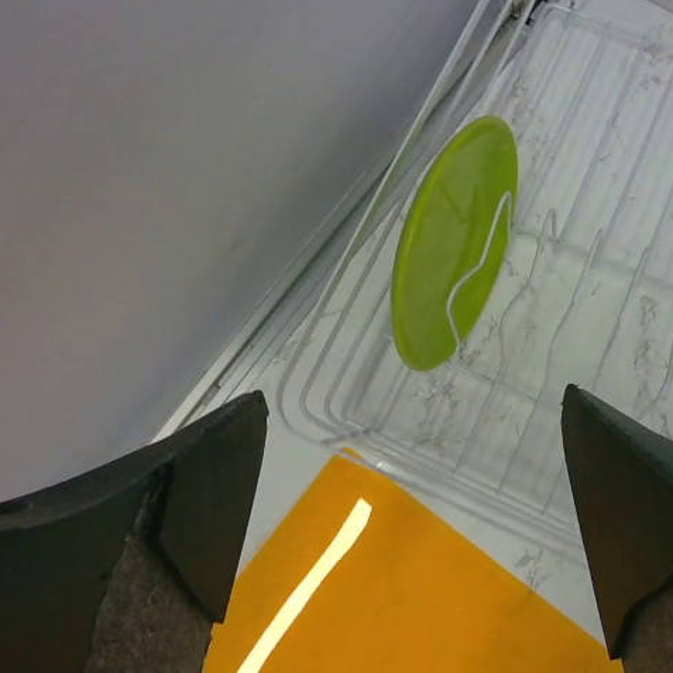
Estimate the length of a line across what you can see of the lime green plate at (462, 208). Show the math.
Actual size ≈ 14.2 cm
Edges: (414, 369), (492, 115)
Size in the image = √((492 - 414)² + (369 - 115)²) = 266 px
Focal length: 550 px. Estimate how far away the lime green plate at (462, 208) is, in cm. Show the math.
Distance from the camera = focal length × actual size / size in the image = 550 × 14.2 / 266 = 29.4 cm
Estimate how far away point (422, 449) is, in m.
0.370
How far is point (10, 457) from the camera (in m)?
0.299
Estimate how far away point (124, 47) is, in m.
0.215
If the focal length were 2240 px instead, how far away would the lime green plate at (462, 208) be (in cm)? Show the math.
Distance from the camera = focal length × actual size / size in the image = 2240 × 14.2 / 266 = 119.6 cm
